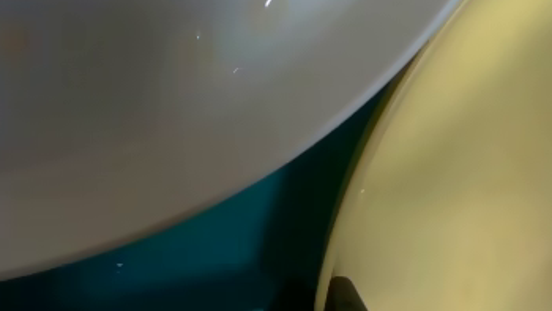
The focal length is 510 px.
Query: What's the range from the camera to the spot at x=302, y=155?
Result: Estimated at 95 millimeters.
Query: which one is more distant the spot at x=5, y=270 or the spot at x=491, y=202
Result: Farther: the spot at x=491, y=202
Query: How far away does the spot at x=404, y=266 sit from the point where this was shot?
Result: It's roughly 102 millimeters from the lens.
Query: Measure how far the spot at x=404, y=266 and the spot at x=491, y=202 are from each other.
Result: Just about 23 millimeters.
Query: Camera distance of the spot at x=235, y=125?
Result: That's 81 millimeters.
